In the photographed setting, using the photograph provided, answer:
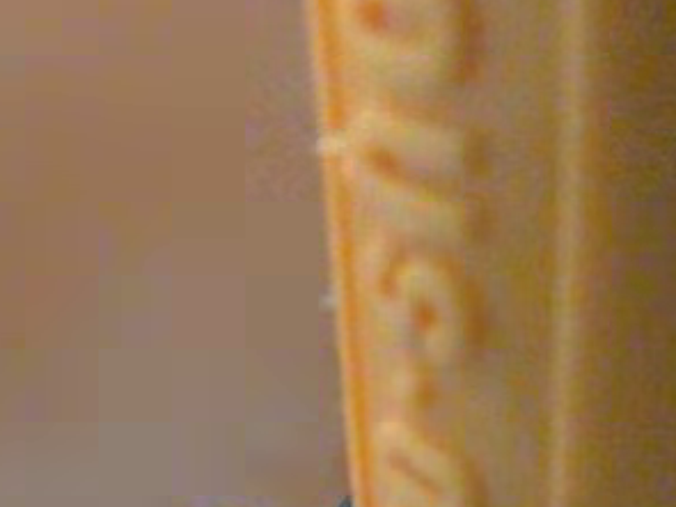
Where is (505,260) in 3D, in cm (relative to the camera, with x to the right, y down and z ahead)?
(1.0, 0.0, 5.4)

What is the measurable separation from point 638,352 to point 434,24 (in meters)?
0.022

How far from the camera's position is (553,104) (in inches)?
1.94

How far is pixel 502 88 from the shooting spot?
2.00 inches

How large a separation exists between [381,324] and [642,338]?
1.8 cm

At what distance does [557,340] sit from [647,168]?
11mm

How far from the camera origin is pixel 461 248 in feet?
0.182

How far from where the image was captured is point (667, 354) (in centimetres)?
5.1

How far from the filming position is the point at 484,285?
2.18 inches

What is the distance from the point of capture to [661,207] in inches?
1.90

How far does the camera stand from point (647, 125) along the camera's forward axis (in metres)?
0.047

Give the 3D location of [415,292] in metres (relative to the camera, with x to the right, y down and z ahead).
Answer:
(0.005, 0.002, 0.059)

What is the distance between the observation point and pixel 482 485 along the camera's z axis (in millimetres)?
60

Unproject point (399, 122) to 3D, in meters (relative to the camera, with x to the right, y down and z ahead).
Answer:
(0.004, -0.008, 0.056)

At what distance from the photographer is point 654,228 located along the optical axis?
0.160ft

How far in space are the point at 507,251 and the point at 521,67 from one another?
0.41 inches
